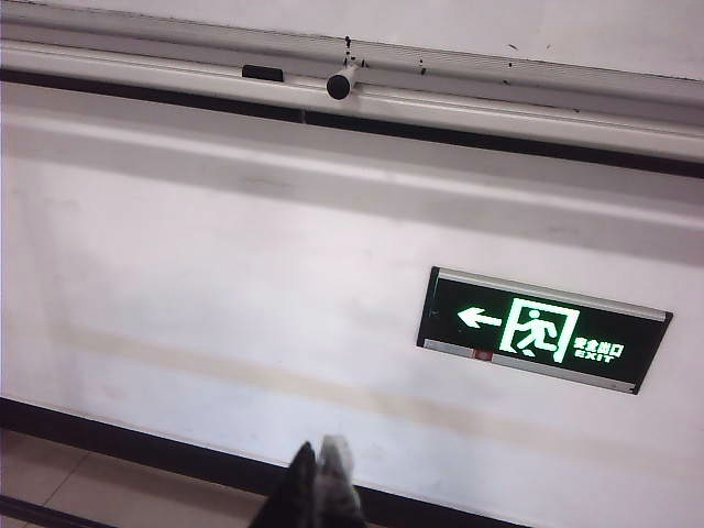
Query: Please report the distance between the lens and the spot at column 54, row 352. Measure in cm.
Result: 119.0
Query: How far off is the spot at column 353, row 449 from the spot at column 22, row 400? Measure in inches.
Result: 34.2
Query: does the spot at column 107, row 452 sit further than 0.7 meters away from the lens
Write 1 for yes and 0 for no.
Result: 1
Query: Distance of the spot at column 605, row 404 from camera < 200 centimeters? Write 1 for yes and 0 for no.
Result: 1
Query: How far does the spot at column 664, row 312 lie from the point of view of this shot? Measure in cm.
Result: 83.4
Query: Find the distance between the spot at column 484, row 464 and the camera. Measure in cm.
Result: 106.6
